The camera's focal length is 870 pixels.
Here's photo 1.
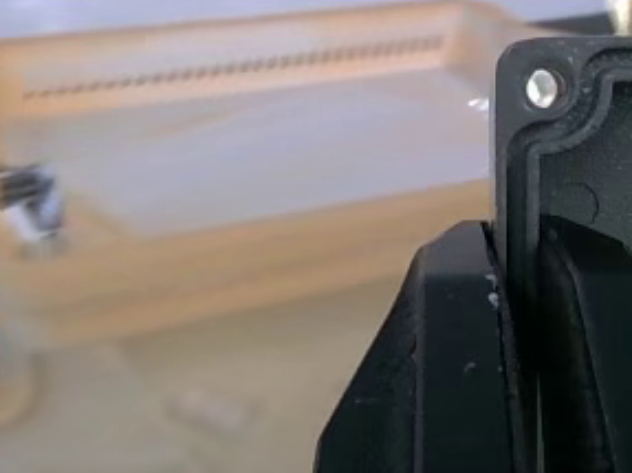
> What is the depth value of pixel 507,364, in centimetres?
6.8cm
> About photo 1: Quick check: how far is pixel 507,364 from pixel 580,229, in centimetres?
2.4cm
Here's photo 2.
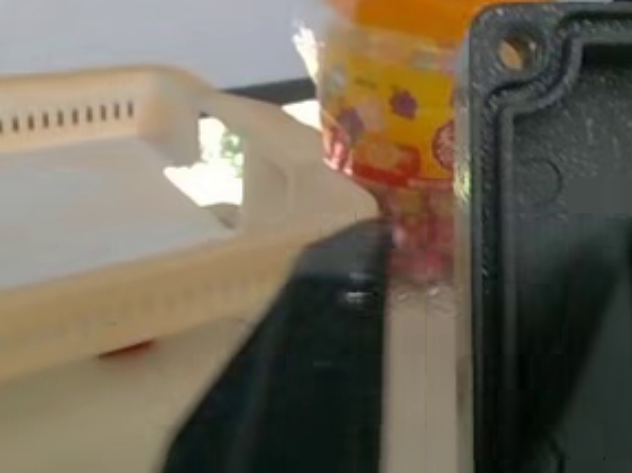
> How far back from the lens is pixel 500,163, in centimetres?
9.3cm
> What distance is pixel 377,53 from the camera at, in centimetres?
48.0cm
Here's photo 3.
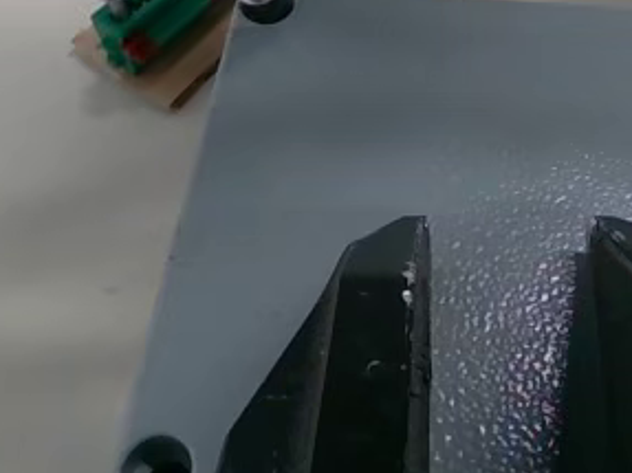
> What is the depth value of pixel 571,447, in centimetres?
8.8cm
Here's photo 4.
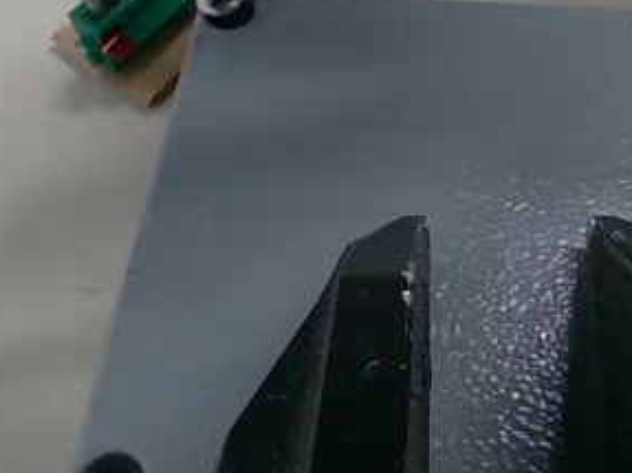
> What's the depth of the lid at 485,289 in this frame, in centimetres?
9.8cm
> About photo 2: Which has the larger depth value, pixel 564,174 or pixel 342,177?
pixel 342,177
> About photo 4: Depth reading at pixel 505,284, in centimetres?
9.8cm
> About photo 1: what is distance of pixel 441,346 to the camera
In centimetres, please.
6.9cm
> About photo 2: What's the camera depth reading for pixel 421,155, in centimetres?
48.3cm
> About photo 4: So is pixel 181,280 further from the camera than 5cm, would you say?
yes
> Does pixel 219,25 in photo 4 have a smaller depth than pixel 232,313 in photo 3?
no
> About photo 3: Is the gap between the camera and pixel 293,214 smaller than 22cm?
yes
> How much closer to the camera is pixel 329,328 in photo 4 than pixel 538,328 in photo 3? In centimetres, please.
2.0cm
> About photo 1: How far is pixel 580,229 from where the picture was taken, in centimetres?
8.6cm
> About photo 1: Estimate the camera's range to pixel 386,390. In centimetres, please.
6.9cm
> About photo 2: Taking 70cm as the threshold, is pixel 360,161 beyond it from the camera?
no
